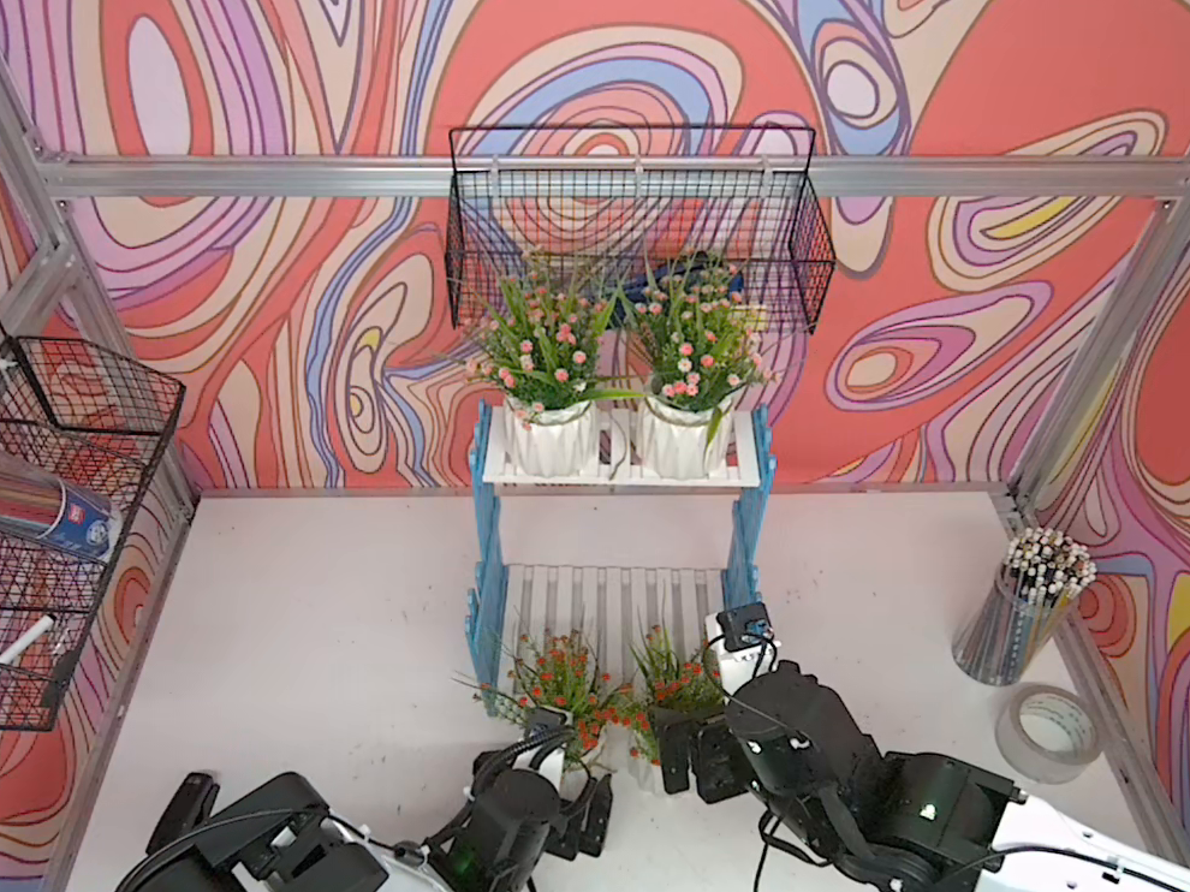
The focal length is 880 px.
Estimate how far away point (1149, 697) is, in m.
1.017
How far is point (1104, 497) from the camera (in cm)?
110.4
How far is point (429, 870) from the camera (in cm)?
66.2
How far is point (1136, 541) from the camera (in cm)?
103.2
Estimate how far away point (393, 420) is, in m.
1.168
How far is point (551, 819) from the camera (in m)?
0.718
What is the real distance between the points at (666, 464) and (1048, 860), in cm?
48.0
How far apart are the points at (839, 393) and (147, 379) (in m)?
0.822
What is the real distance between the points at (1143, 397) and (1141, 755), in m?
0.420
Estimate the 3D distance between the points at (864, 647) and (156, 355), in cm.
93.1
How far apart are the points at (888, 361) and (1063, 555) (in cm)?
34.4
